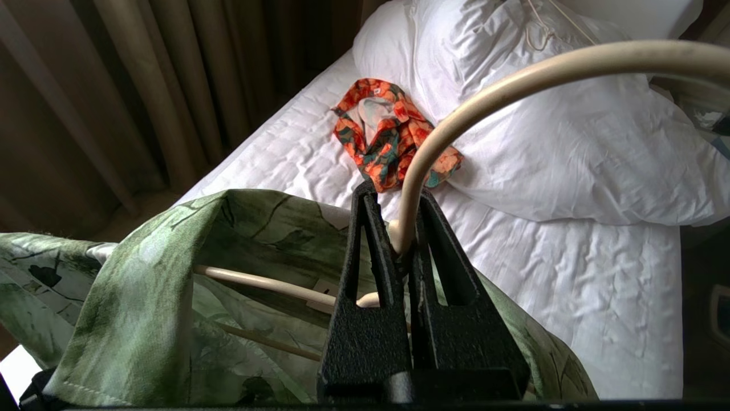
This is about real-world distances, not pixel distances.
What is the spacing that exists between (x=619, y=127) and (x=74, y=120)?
59.42 inches

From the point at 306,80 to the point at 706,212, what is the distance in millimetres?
1864

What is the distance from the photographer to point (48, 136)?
114.2cm

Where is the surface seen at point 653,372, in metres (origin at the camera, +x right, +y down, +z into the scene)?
(0.584, 0.336, 0.736)

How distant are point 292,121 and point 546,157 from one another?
27.85 inches

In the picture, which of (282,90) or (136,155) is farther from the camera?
(282,90)

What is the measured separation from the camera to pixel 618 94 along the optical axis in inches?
34.04

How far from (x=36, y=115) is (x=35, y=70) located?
0.288 metres

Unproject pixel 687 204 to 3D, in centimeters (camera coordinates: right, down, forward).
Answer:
(78.1, -0.7, 88.0)

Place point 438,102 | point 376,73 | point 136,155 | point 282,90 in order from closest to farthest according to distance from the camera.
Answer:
1. point 438,102
2. point 376,73
3. point 136,155
4. point 282,90

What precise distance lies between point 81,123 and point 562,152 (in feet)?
4.580

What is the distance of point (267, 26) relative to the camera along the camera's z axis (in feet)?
5.875

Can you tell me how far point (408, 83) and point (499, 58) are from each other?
275mm

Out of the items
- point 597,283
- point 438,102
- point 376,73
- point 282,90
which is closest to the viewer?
point 597,283

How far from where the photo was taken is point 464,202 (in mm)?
980

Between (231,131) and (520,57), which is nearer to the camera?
(520,57)

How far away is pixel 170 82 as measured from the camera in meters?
1.294

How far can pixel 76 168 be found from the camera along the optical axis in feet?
4.130

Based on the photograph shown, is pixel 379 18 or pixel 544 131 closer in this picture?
pixel 544 131

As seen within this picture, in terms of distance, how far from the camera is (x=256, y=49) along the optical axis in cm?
174.8

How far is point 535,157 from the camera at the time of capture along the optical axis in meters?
0.874

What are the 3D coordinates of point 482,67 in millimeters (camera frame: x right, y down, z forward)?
(285, -341, 892)

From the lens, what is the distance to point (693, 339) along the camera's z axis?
3.997ft
